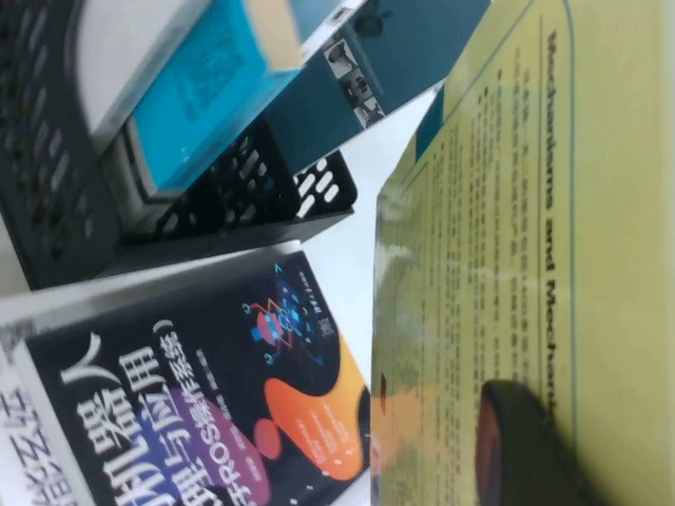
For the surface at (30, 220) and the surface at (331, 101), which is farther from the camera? the surface at (331, 101)
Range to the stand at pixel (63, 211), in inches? 14.2 inches
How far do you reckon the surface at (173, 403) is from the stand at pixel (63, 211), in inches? 5.1 inches
